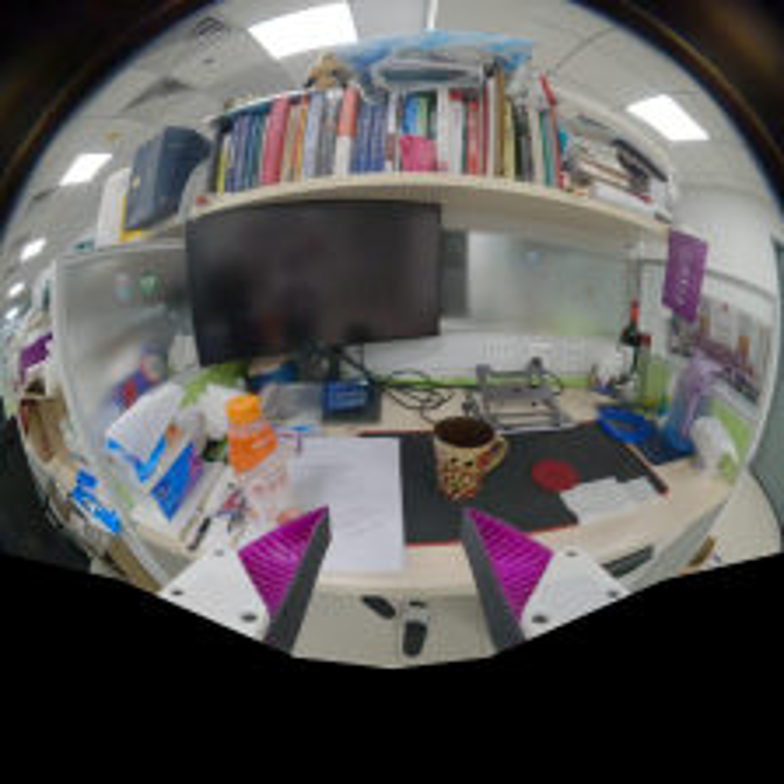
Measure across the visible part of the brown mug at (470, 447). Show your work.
Real size ≈ 12.6 cm
Opposite edges: (470, 418), (470, 495)
Apparent size = 495 − 418 = 77 px
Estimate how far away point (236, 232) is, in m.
0.533
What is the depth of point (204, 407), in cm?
59.5
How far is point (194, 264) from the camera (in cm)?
52.6
